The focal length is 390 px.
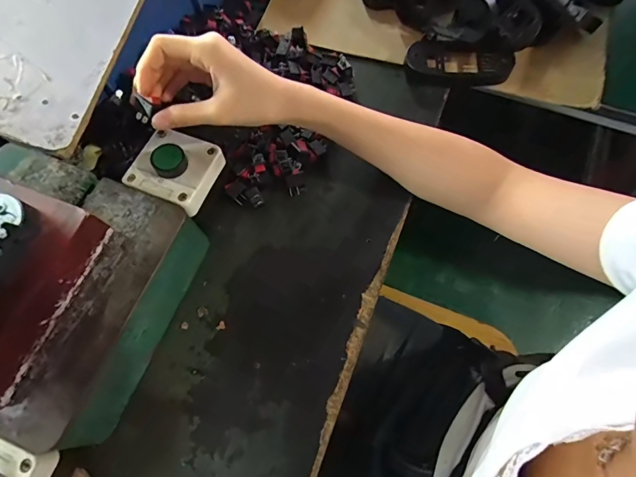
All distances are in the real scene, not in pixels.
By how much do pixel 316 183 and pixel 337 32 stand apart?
196 mm

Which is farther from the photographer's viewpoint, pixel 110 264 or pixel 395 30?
pixel 395 30

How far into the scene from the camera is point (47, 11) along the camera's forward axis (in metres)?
0.304

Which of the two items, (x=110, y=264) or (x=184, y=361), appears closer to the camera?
(x=110, y=264)

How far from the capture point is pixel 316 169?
1.285 ft

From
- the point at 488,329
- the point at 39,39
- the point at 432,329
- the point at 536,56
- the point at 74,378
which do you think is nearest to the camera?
the point at 74,378

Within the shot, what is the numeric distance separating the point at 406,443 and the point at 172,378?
26.9cm

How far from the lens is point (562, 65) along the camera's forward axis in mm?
420

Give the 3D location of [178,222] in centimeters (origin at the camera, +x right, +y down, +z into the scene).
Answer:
(-11.4, -1.3, 31.5)

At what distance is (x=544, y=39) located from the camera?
1.367 feet

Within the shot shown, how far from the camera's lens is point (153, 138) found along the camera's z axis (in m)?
0.355

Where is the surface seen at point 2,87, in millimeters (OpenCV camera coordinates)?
(-232, -111, 285)

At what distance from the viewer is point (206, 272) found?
36.3cm

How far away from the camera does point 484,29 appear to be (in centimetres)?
41.2

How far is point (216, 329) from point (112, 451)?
0.126 meters

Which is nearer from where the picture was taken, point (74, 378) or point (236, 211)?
point (74, 378)

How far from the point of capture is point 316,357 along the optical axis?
13.08 inches

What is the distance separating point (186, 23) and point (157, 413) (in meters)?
0.409

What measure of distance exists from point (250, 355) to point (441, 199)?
0.232m

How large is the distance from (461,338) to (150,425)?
39.1 centimetres

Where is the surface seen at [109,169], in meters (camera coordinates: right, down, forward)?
(-0.212, -0.070, 0.393)

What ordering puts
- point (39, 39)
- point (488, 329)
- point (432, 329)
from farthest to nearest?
point (488, 329), point (432, 329), point (39, 39)

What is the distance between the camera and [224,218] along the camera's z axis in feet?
1.244
